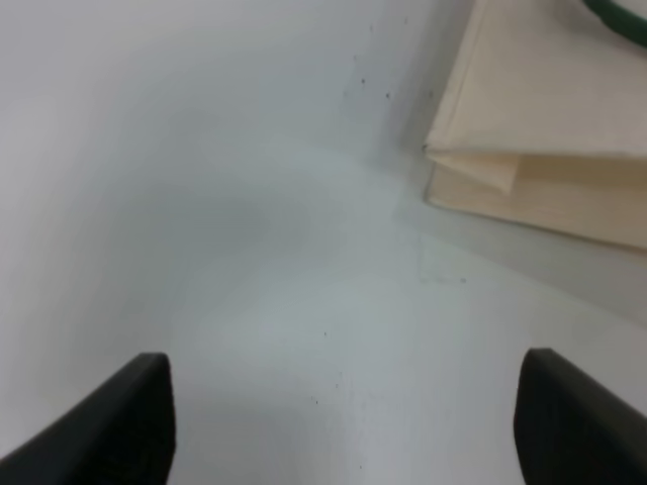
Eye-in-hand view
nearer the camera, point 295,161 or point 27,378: point 27,378
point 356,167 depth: 453 millimetres
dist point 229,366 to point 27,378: 124 millimetres
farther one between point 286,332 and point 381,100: point 381,100
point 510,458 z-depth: 348 millimetres
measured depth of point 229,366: 381 millimetres
